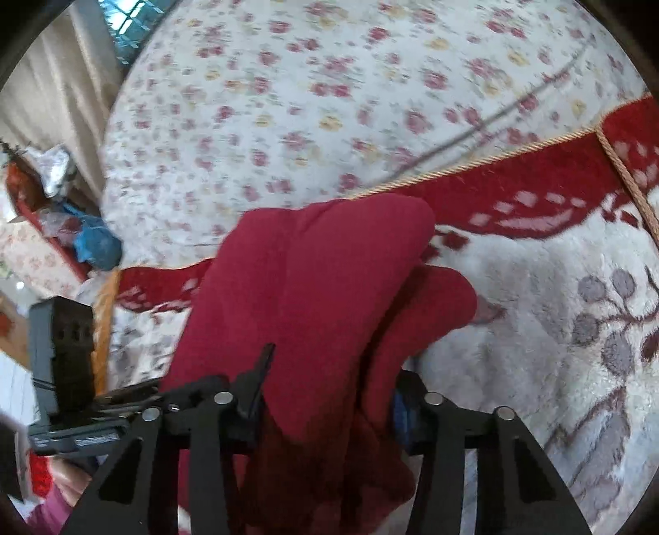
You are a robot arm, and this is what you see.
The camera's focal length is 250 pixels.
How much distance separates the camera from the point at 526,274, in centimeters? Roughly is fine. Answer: 13 centimeters
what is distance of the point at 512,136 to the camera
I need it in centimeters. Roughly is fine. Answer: 19 centimeters
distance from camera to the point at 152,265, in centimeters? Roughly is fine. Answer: 57 centimeters
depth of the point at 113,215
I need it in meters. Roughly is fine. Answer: 0.61 meters
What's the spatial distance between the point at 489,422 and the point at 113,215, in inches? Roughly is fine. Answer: 39 inches
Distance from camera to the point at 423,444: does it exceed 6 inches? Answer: no
